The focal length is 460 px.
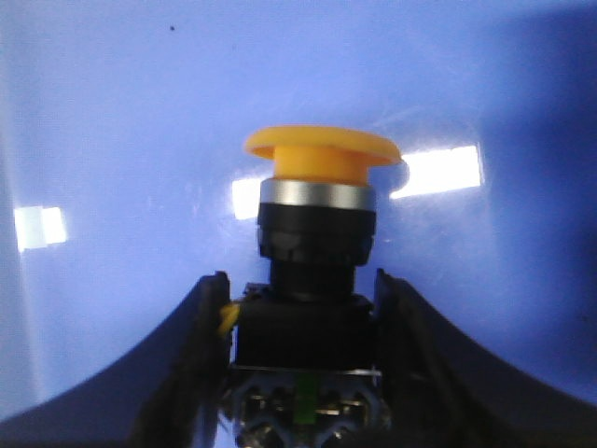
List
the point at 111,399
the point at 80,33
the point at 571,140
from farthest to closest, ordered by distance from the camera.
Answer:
the point at 80,33
the point at 571,140
the point at 111,399

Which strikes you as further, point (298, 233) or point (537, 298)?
point (537, 298)

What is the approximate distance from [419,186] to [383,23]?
0.181ft

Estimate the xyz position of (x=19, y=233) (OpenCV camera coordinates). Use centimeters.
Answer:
(-10.1, 1.1, 16.6)

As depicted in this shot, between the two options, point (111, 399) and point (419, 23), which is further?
point (419, 23)

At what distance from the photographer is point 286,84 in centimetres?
15.8

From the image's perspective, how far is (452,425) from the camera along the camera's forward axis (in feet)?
0.235

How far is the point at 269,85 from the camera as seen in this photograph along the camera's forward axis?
15.9 centimetres

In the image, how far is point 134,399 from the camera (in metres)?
0.065

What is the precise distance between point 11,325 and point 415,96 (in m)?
0.160

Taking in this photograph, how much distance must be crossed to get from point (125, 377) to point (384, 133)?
0.364 ft

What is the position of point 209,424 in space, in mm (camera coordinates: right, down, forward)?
(-19, 47, 98)

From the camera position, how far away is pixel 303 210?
10.9cm

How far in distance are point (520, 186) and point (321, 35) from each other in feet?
0.268

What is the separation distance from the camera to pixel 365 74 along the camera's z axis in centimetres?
15.4

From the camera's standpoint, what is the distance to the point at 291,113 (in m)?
0.158

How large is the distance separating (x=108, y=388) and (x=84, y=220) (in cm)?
11.0

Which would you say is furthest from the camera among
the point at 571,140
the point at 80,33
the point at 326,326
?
the point at 80,33

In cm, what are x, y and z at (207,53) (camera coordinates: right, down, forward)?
(-3.2, -5.2, 16.1)

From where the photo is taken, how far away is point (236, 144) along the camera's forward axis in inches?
6.33

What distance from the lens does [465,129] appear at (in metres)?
0.148

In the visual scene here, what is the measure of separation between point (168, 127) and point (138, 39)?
33 millimetres

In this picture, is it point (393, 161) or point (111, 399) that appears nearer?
point (111, 399)
